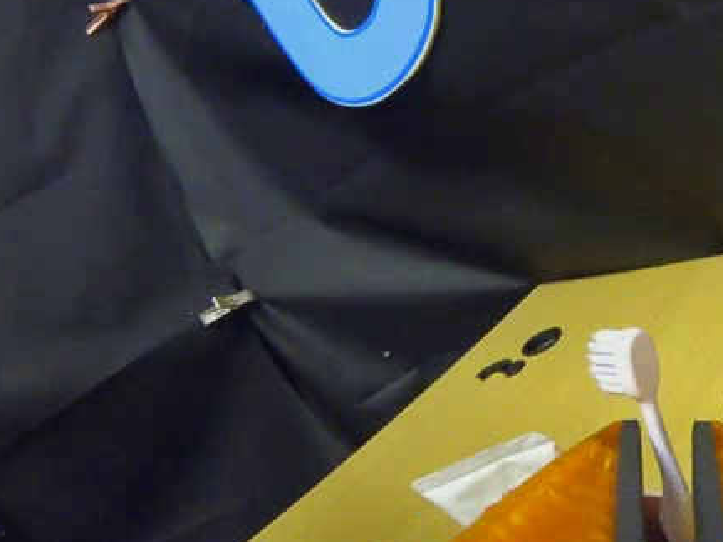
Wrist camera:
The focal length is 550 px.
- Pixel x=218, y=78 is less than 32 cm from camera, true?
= no
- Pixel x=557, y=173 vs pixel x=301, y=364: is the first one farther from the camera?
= no
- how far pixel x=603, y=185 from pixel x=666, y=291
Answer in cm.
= 13.5
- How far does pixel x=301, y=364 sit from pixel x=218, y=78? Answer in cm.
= 59.6
